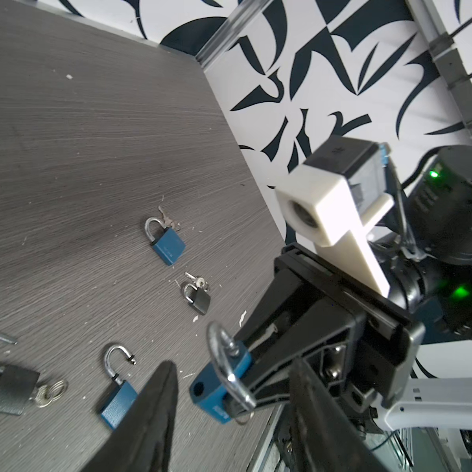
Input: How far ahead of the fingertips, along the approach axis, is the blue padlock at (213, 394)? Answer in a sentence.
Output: The blue padlock at (213, 394) lies ahead of the gripper tips, along the gripper axis, by 0.027 m.
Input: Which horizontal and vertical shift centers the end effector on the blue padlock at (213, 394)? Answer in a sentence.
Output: The horizontal and vertical correction to target the blue padlock at (213, 394) is 0.008 m left and 0.051 m down.
